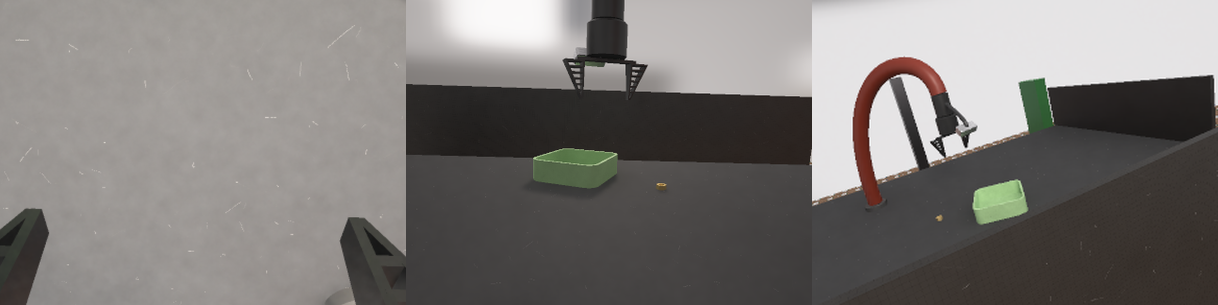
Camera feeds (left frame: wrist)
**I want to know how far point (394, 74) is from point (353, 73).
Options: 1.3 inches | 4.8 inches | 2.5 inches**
1.3 inches

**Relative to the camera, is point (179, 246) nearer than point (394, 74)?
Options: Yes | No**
No

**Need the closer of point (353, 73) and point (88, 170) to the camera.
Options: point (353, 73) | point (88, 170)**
point (353, 73)

